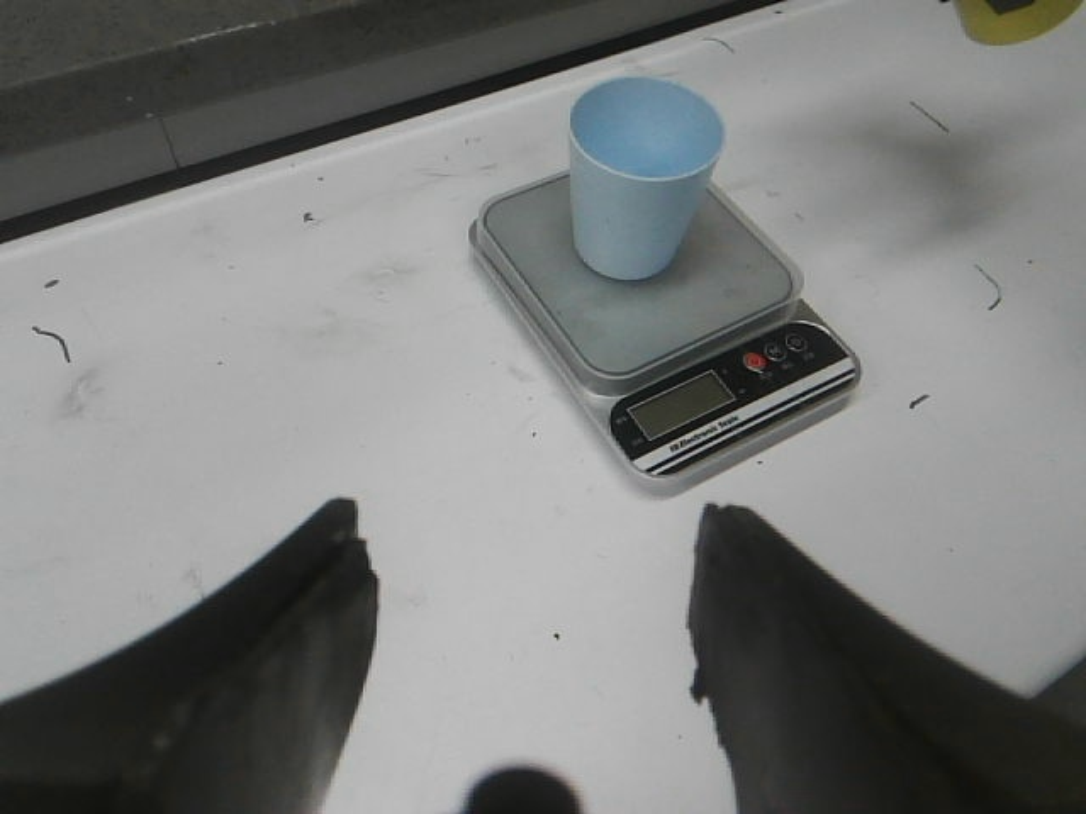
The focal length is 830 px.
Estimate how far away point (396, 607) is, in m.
0.38
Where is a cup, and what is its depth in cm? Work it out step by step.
Pixel: (647, 136)
Opposite edges: (647, 78), (647, 277)
Size in pixels = 277 - 78 = 199 px
Actual size ≈ 9.9 cm
Depth = focal length · actual size / size in pixels = 830 · 9.9 / 199 = 41.3 cm
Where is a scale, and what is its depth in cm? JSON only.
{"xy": [699, 363], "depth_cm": 43.6}
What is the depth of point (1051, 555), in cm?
40.6
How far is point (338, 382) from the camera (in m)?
0.45
